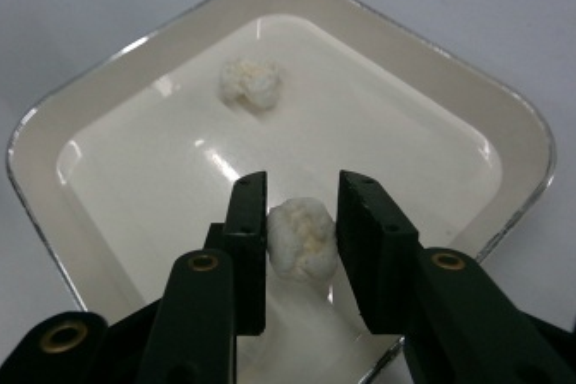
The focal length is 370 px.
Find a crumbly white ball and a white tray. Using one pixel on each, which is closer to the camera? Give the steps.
Crumbly white ball: at (300, 227), depth ≈ 8.8 cm
White tray: at (132, 150), depth ≈ 15.1 cm
Compare the depths: 8.8 < 15.1
Answer: crumbly white ball
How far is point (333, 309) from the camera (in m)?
0.11
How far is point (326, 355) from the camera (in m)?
0.11
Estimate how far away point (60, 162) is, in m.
0.15
